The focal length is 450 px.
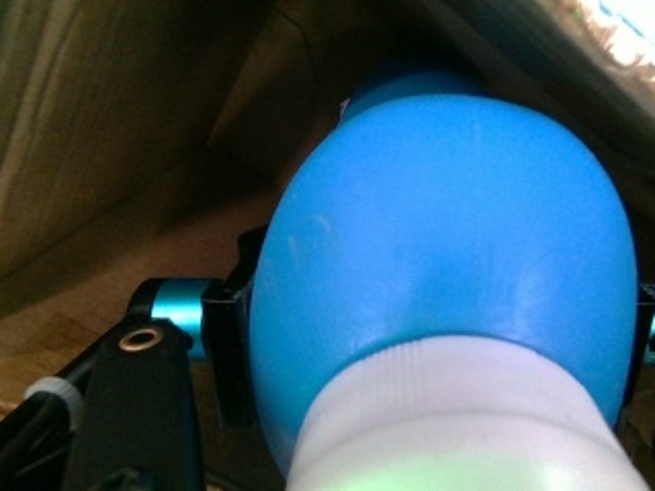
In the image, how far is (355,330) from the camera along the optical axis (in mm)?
64

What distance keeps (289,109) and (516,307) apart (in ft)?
0.557

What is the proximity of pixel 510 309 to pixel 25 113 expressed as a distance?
0.259 feet

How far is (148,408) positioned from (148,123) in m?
0.091

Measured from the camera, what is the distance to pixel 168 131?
0.151 metres

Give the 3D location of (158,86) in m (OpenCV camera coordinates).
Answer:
(-0.044, -0.042, 0.122)

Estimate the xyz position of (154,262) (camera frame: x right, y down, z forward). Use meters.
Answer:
(-0.047, 0.005, 0.126)

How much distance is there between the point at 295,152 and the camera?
0.216m

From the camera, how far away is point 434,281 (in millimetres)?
62

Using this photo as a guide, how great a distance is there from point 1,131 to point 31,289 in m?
0.041

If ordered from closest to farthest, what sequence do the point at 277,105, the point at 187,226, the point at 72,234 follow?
1. the point at 72,234
2. the point at 187,226
3. the point at 277,105

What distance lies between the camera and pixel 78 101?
86 mm

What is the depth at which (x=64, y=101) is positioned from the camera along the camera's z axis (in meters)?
0.081

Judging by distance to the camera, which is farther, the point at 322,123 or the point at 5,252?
the point at 322,123

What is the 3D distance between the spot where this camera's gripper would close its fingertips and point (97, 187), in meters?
0.080

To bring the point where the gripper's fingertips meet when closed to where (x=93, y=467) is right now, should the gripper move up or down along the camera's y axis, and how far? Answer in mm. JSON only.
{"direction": "down", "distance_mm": 18}

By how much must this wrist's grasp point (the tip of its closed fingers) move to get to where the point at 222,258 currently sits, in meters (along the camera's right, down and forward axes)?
(-0.054, -0.003, 0.036)

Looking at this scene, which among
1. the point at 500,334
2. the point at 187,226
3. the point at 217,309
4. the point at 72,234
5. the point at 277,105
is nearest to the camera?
the point at 500,334

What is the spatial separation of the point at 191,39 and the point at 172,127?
34 mm

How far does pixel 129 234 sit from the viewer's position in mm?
130

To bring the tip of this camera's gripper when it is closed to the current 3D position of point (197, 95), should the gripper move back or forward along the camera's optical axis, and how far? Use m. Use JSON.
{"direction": "forward", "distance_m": 0.048}

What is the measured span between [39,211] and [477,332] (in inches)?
3.43

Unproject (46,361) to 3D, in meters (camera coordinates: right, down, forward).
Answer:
(-0.049, 0.020, 0.082)

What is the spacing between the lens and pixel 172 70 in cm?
12.5

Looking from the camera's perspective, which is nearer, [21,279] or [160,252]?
[21,279]

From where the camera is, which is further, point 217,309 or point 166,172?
point 166,172

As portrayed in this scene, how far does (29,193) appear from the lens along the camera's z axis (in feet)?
0.283
